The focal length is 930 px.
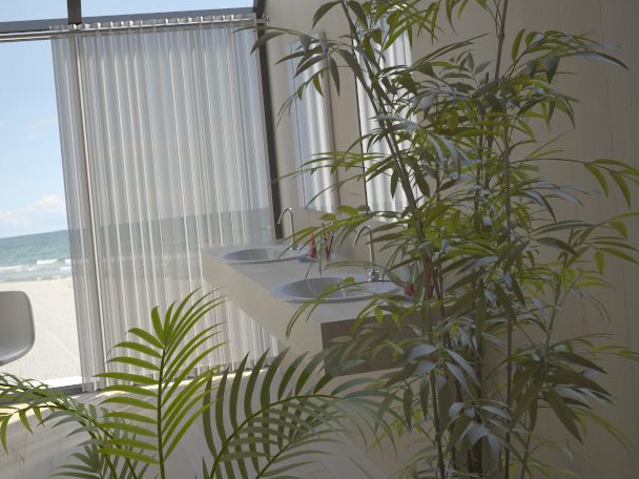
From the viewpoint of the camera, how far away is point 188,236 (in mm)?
5400

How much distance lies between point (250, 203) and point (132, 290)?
2.79ft

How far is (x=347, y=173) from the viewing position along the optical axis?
4.28m

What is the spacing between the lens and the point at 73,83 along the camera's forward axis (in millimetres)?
5121

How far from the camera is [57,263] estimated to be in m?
15.2

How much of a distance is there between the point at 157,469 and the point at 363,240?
4.36 ft

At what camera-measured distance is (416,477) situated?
1898mm

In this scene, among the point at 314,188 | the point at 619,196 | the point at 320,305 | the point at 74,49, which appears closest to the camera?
the point at 619,196

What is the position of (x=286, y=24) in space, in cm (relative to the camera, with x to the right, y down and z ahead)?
(-18, -117, 499)

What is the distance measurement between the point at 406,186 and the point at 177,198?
3.68 meters

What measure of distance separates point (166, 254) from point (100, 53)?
1.22 m

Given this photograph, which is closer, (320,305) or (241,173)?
(320,305)

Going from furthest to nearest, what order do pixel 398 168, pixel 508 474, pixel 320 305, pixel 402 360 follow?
pixel 320 305 → pixel 508 474 → pixel 398 168 → pixel 402 360

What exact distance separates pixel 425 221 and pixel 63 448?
3.16 metres

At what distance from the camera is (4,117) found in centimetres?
1476

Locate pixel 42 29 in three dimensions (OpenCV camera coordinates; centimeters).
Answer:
(-157, -119, 511)

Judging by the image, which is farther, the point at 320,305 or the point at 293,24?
the point at 293,24

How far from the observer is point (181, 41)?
5287 mm

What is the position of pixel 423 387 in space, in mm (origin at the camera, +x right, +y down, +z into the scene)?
(204, 292, 1922)

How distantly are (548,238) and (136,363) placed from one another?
71 centimetres

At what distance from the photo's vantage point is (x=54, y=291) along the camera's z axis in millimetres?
15235

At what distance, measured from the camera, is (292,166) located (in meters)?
5.21

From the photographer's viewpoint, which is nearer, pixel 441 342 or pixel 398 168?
pixel 398 168
